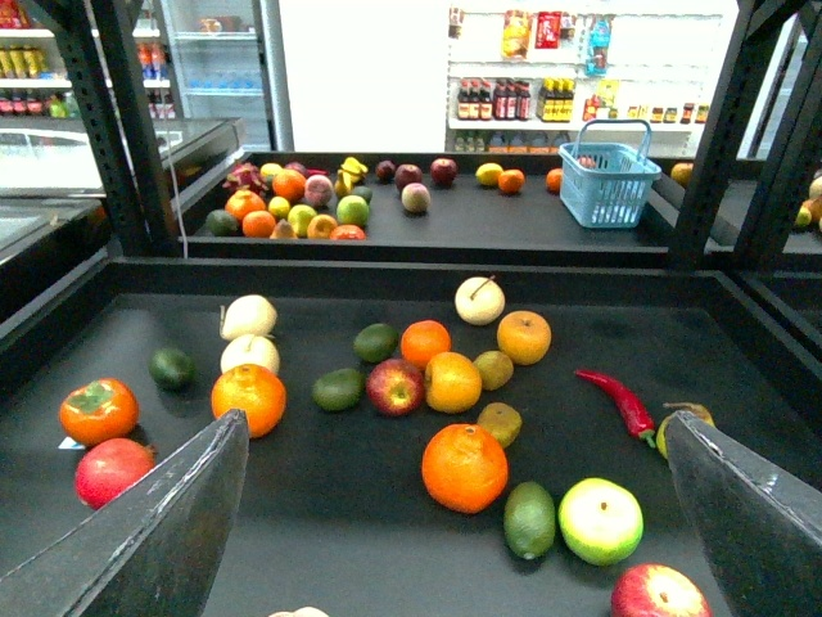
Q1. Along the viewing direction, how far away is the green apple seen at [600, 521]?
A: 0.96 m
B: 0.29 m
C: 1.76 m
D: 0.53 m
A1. D

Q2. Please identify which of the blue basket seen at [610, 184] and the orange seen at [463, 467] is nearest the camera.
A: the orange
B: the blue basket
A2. A

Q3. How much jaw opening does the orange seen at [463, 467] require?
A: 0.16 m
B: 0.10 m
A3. B

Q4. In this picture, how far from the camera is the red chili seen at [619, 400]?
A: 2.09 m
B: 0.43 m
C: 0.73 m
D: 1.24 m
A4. C

